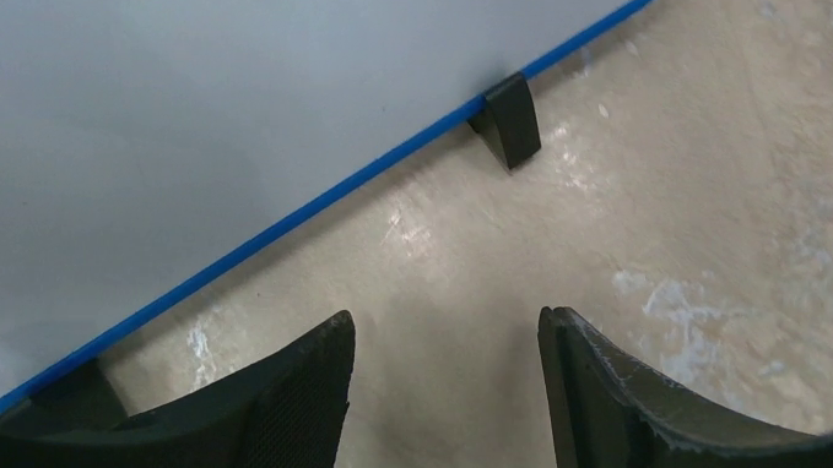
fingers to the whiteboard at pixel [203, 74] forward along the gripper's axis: 0.008 m
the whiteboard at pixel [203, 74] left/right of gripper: left
